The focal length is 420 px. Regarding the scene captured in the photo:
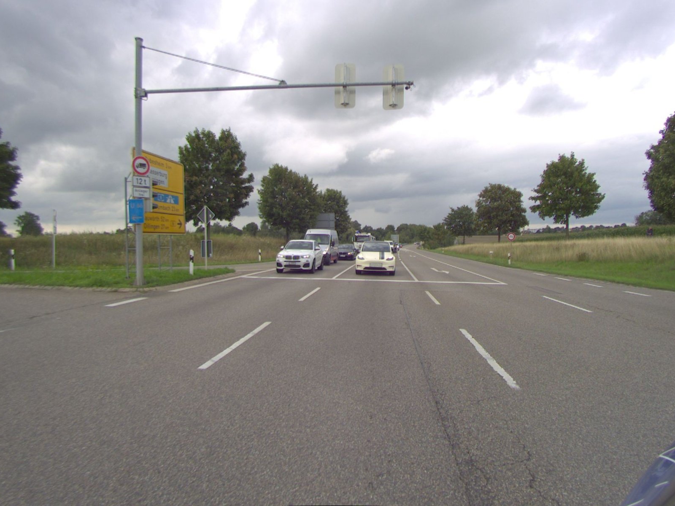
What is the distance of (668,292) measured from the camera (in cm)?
1404

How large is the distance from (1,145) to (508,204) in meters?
60.1

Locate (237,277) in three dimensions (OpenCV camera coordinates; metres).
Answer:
(-4.04, 0.95, 16.85)

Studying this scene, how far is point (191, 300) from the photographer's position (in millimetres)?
10448

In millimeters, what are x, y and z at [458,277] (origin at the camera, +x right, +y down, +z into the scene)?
(5279, 1037, 18288)

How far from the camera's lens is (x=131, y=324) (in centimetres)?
723

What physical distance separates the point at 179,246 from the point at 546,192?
3656 centimetres

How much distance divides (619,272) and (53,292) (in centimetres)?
2540

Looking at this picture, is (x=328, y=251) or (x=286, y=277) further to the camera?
(x=328, y=251)

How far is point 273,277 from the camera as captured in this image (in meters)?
17.2

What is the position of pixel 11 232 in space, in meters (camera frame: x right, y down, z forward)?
(-21.29, -1.27, 27.25)

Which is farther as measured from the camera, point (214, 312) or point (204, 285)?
point (204, 285)

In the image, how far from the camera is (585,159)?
43372mm

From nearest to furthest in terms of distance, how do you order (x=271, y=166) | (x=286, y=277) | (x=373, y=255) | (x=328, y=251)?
(x=286, y=277), (x=373, y=255), (x=328, y=251), (x=271, y=166)

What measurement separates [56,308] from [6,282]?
20.9ft

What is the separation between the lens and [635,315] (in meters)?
9.23

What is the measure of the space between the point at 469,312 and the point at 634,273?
1734cm

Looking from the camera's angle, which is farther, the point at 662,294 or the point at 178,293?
the point at 662,294

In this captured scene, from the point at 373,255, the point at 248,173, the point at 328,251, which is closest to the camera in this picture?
the point at 373,255

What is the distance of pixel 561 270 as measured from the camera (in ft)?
82.1

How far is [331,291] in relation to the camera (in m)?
12.7

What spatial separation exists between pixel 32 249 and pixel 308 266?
19.2m

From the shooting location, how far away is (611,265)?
24.4 meters
